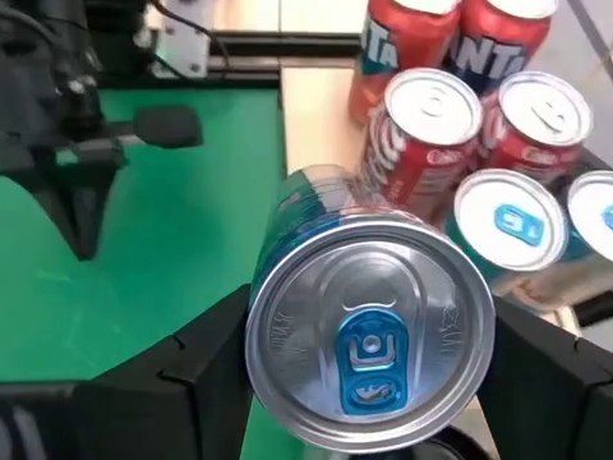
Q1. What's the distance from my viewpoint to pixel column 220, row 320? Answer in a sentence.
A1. Judging by eye, pixel column 220, row 320 is 8.3 centimetres from the camera.

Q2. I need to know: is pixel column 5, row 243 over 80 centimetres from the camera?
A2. no

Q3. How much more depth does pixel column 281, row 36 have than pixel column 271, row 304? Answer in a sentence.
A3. The depth of pixel column 281, row 36 exceeds that of pixel column 271, row 304 by 38.5 centimetres.

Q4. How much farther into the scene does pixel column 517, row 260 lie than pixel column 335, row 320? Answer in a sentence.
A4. Depth-wise, pixel column 517, row 260 exceeds pixel column 335, row 320 by 9.4 centimetres.

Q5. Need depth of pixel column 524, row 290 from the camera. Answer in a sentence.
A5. The estimated depth of pixel column 524, row 290 from the camera is 23.7 centimetres.

